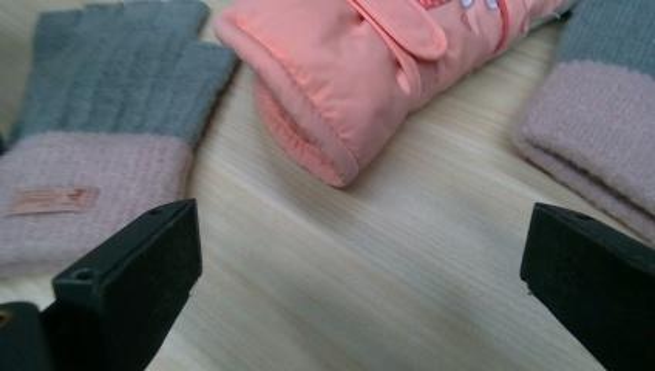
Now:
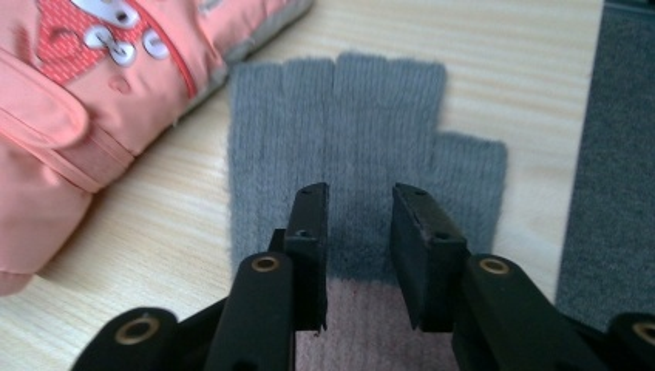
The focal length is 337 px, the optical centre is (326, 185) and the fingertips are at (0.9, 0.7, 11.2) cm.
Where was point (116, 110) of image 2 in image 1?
[460, 43]
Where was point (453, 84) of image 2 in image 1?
out of view
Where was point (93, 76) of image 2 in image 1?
[448, 9]
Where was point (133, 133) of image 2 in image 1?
[459, 69]
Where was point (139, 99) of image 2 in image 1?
[476, 39]
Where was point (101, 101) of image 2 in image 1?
[452, 31]
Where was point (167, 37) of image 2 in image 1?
out of view
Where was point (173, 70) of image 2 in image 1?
[501, 22]
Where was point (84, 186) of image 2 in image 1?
[412, 103]
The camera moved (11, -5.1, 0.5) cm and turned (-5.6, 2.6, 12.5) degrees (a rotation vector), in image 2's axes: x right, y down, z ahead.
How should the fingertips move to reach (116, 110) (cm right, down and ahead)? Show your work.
Match in image 1: (460, 43)
Lens distortion: small
Corrected for the turn = (460, 43) rotated by (5.6, -2.6, -12.5) degrees = (411, -20)
Shift in x = 411 - 116 = 295 px
Pixels from centre = 411 - 326 = 85 px
Depth = (focal length * move right - pixels from centre * move ahead) / shift = (337 * 11 - 85 * 0.5) / 295 = (3707 - 42.5) / 295 = 3664.5 / 295 = 12.4 cm
Right of the camera = (x - centre x) * depth / focal length = (116 - 326) * 12.4 / 337 = -7.7 cm
Down from the camera = (y - centre y) * depth / focal length = (110 - 185) * 12.4 / 337 = -2.8 cm
Offset = (right, down, depth) - fingertips = (-7.7, -2.8, 12.4) - (0.9, 0.7, 11.2) = (-8.6, -3.5, 1.2) cm
Between the fingers? no
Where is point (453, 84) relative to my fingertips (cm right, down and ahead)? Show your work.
Match in image 1: out of view, so can't triangulate
Estimated depth: about 14.8 cm
Right of the camera = (x - centre x) * depth / focal length = (453 - 326) * 14.8 / 337 = 5.6 cm
Down from the camera = (y - centre y) * depth / focal length = (84 - 185) * 14.8 / 337 = -4.4 cm
Offset = (right, down, depth) - fingertips = (5.6, -4.4, 14.8) - (0.9, 0.7, 11.2) = (4.7, -5.1, 3.6) cm
Between the fingers? no
